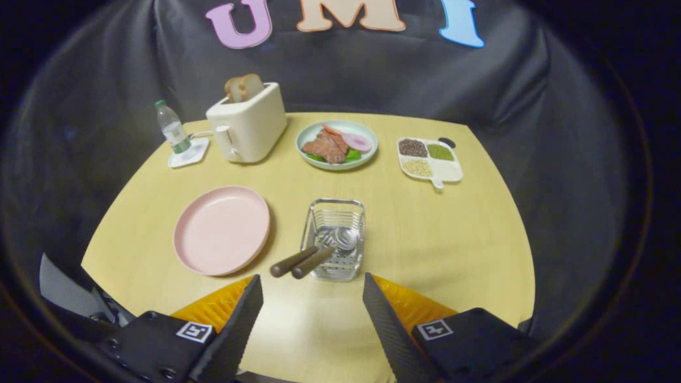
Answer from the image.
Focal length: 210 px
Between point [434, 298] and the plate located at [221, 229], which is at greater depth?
plate located at [221, 229]
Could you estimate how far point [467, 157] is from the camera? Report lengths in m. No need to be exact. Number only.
0.53
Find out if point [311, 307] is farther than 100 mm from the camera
Yes.
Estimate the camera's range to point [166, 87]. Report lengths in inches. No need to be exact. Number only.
24
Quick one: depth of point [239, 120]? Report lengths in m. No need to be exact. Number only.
0.40
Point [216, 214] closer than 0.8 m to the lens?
Yes.
